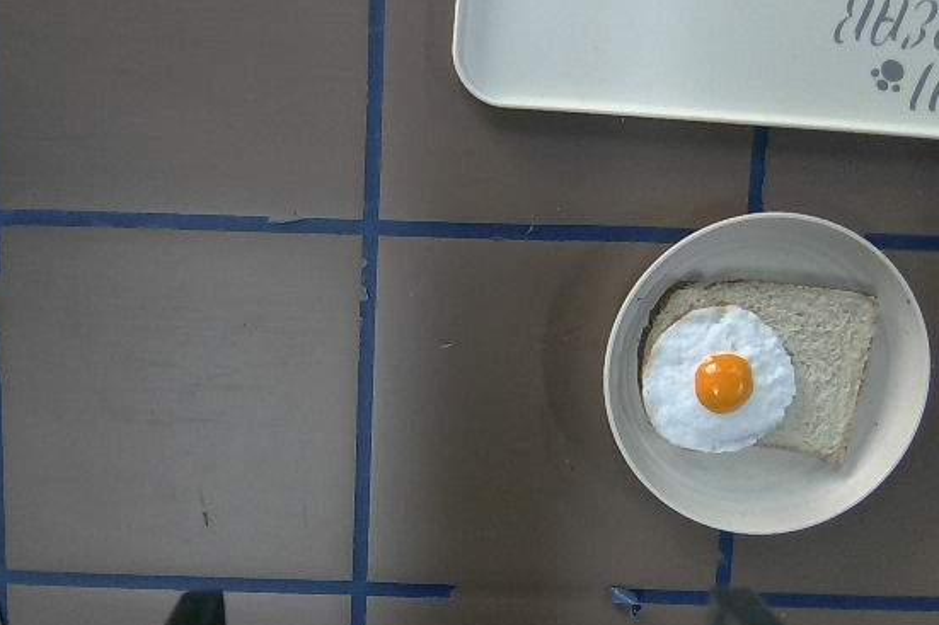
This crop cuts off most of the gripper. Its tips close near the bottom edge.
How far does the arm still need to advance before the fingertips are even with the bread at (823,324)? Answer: 32.7 centimetres
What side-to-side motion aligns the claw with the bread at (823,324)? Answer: 24.9 centimetres right
